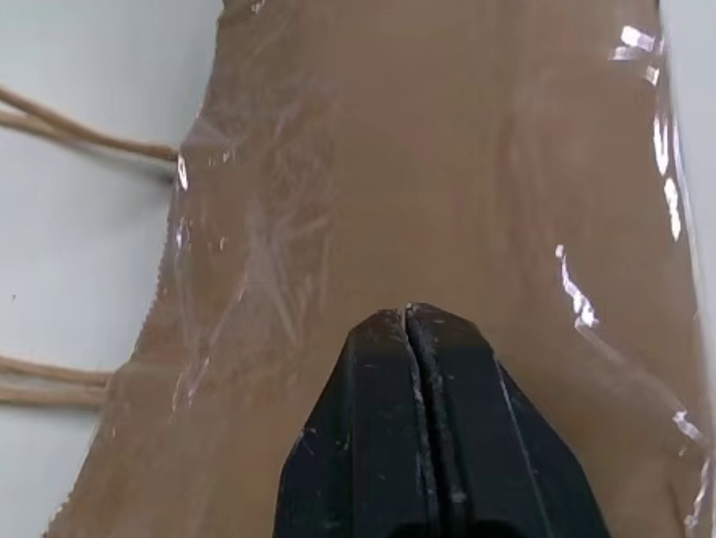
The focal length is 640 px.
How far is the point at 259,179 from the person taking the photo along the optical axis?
0.138 meters

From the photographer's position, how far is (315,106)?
137mm

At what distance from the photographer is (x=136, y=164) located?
18.4 centimetres

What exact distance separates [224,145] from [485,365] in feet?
0.324

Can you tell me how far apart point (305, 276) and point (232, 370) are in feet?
0.073

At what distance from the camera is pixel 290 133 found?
13.8 centimetres

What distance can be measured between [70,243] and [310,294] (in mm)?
86

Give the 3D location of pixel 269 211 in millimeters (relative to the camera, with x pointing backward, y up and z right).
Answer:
(-132, 12, -18)

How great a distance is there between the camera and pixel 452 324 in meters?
0.081

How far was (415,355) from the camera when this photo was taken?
0.252 ft

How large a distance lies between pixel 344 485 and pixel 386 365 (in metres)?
0.016

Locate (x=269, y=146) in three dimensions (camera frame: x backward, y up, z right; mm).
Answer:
(-140, 27, -19)

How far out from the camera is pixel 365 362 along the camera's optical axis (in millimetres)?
74

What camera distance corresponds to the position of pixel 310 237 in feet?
0.414

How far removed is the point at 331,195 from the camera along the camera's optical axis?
0.421 ft

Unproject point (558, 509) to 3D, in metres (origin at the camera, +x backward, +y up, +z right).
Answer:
(-0.061, -0.023, 0.019)

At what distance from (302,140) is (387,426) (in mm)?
84
